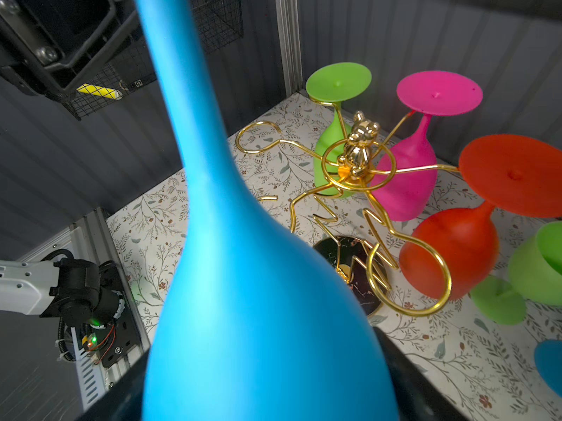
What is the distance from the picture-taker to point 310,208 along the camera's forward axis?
0.560m

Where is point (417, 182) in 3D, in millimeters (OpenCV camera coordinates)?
(173, -34, 304)

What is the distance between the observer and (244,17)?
2.081ft

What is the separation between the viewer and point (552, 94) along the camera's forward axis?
0.388 metres

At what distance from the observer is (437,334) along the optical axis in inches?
15.46

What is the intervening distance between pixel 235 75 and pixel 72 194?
544 mm

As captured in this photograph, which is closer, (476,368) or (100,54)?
(100,54)

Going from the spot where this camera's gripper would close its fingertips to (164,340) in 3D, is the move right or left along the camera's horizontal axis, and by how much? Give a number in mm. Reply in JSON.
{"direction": "left", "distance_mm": 25}

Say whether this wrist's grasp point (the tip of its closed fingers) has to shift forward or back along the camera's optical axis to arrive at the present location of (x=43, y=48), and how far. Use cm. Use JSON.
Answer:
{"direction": "forward", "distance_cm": 3.0}

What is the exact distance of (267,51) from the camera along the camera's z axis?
73.4cm

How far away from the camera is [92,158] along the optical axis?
0.586 metres

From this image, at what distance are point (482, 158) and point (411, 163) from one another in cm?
10.2

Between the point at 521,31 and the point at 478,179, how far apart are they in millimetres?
384

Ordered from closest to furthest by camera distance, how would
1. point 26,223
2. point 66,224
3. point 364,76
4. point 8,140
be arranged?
1. point 364,76
2. point 8,140
3. point 26,223
4. point 66,224

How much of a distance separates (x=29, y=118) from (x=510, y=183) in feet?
2.511

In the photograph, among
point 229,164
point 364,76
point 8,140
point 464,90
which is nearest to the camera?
point 229,164

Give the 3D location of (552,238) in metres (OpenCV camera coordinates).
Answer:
(0.345, 0.032, 0.311)

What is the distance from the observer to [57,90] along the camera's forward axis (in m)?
0.140

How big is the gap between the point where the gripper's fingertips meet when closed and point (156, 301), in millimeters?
489

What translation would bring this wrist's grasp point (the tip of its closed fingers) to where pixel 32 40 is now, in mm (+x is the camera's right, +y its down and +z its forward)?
(-132, -135, 27)

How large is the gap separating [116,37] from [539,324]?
609 mm

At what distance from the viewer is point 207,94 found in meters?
0.050

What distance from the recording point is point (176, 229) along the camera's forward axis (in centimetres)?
58.0

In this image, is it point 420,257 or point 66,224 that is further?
point 66,224

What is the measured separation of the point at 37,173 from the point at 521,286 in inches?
36.22

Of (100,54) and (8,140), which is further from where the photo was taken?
(8,140)

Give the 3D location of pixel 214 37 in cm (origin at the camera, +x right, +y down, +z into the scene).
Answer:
(-16.7, -40.7, 58.0)
